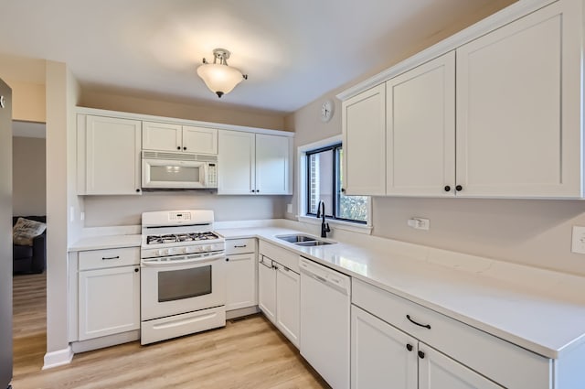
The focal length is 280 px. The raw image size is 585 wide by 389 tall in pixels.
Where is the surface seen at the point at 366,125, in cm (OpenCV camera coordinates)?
(54, -50, 200)

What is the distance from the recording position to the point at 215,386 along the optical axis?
1997 mm

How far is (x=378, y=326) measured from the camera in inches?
57.7

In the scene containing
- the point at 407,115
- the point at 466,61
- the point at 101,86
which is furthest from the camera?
the point at 101,86

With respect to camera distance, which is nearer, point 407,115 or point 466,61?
point 466,61

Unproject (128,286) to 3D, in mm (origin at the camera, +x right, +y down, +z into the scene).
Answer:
(-1506, 847, 2525)

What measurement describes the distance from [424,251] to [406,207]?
0.36 meters

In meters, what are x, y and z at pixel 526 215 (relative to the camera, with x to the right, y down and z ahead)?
(1.20, 0.11, 1.42)

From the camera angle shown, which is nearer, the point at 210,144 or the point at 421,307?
the point at 421,307

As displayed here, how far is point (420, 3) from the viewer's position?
1.58m

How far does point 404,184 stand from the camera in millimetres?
1719

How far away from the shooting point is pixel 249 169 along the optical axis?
3.47m

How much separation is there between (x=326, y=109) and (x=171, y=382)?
111 inches

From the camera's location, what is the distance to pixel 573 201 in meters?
1.26

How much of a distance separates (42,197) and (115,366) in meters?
5.09

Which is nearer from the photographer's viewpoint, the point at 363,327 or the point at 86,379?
the point at 363,327

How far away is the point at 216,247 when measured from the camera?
9.22 feet

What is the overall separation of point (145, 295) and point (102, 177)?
1.25 m

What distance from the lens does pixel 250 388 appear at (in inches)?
77.9

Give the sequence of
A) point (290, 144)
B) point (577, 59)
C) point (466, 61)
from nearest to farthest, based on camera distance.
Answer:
point (577, 59) → point (466, 61) → point (290, 144)

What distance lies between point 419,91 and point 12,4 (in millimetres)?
2427

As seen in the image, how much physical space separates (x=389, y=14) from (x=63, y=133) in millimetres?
2672

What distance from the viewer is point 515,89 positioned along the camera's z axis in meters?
1.18
